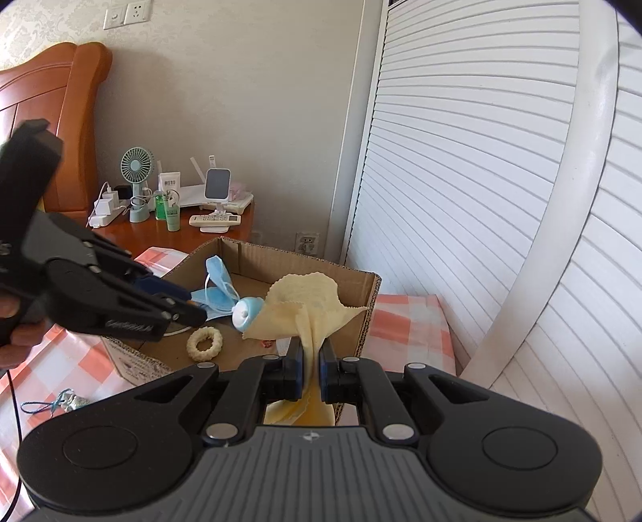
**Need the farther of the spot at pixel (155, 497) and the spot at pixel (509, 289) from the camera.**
The spot at pixel (509, 289).

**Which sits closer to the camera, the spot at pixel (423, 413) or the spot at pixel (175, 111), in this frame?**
The spot at pixel (423, 413).

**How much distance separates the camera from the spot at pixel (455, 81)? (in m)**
0.392 m.

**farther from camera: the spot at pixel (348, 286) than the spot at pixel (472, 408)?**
Yes.

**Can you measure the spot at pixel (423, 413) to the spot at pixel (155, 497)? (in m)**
0.070 m.

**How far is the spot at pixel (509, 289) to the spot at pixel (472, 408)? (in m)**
0.327 m.

